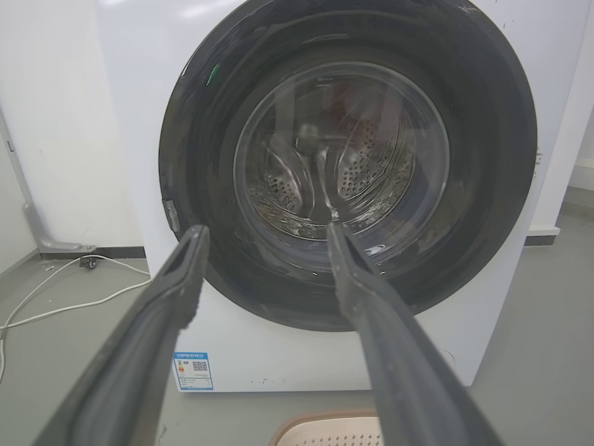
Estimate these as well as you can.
Q: How far is point 226,96 from me, looking through this camera in centimetres?
A: 36.4 cm
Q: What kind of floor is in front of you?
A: A smooth, plain grey floor
Q: Looking at this photo, what's the depth of point 326,100 in centimetres?
A: 41.8 cm
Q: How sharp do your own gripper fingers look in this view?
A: Blurry and out of focus
Q: Which one is closer up, the perforated steel drum @ 369,173 or the spot @ 171,213?
A: the spot @ 171,213
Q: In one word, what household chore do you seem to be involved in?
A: Laundry
Q: In this picture, how far from the camera is point 85,287 in centimetres?
A: 98.5 cm
